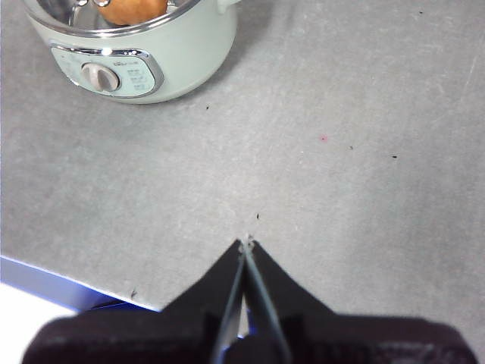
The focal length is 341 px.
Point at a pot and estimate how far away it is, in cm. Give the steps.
Position in the image: (182, 54)
Edges: (50, 52), (229, 52)
Apparent size = 229 - 50 = 179 px
Physical size ≈ 20.6 cm
Distance = focal length × physical size / apparent size = 341 × 20.6 / 179 = 39.2 cm
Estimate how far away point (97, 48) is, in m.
0.34
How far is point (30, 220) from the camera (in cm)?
41.1
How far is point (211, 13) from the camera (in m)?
0.38
